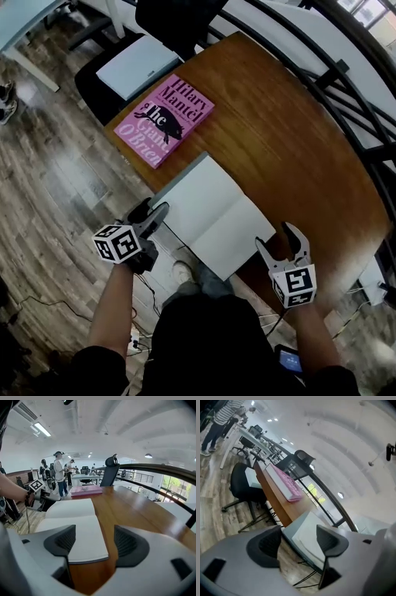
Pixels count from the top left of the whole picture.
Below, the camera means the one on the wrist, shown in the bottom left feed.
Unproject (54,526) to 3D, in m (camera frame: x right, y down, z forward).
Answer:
(-0.135, 0.091, 0.142)

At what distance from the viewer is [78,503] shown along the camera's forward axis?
0.292m

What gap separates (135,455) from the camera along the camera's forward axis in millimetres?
3715

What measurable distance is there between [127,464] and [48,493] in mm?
917

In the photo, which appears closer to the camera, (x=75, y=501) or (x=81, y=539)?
(x=81, y=539)

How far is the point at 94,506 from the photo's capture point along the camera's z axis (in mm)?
291

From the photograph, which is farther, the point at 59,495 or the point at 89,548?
the point at 59,495

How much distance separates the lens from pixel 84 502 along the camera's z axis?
0.979 feet

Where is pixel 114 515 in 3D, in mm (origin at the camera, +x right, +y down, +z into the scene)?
(72, 74, 232)

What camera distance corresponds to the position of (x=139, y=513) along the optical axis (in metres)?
0.236

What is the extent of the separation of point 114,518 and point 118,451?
5031mm

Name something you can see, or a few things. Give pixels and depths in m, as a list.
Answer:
- pink book (87, 490): 0.411 m

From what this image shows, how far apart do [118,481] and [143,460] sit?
3423mm

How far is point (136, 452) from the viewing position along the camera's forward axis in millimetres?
3571

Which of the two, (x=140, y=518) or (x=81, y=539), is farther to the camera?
(x=140, y=518)

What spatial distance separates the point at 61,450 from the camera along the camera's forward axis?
100.66 inches

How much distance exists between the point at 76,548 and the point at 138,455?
636.4cm

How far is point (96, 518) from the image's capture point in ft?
0.678
